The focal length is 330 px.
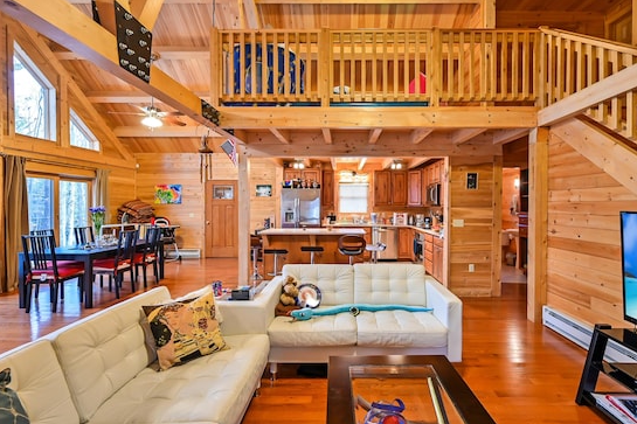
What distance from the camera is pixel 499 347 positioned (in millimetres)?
3218

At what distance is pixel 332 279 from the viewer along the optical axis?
335cm

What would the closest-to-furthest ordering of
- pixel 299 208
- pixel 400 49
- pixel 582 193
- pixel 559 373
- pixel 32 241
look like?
pixel 559 373, pixel 582 193, pixel 32 241, pixel 400 49, pixel 299 208

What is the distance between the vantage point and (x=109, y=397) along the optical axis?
1800mm

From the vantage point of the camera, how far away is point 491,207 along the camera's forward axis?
505 cm

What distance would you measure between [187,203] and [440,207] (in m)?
6.65

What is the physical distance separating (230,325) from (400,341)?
137 centimetres

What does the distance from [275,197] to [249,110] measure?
4811 mm

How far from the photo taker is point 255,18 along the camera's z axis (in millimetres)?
5099

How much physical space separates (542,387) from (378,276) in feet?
5.25

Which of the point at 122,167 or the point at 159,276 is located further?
the point at 122,167

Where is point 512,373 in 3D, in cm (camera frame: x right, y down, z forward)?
(167, 138, 273)

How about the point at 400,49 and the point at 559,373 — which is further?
the point at 400,49

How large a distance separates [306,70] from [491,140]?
312 cm

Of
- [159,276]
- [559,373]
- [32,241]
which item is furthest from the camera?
[159,276]

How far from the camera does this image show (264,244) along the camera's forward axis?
20.2ft

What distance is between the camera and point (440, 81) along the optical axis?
3.95 meters

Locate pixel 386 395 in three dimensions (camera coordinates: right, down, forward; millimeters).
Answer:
(392, 1046, 1864)

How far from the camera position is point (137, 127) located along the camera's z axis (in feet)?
27.8

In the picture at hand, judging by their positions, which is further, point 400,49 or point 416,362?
point 400,49

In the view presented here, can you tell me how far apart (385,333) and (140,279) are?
5.55 m

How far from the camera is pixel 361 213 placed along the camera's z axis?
928 centimetres

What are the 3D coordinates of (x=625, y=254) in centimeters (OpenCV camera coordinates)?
(212, 29, 213)
